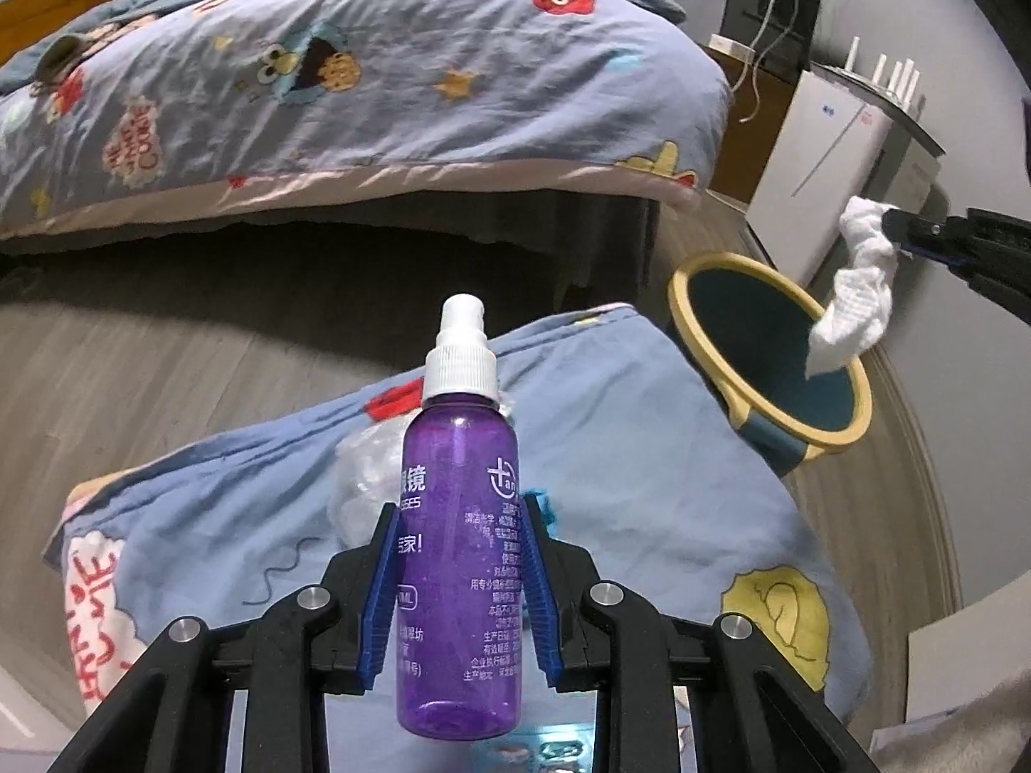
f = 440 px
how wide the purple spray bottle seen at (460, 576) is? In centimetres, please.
3.2 cm
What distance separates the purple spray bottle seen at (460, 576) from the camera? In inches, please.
3.7 in
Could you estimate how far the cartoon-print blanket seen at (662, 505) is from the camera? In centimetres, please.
26.7 cm
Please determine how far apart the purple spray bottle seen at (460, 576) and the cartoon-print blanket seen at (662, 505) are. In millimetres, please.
221 mm
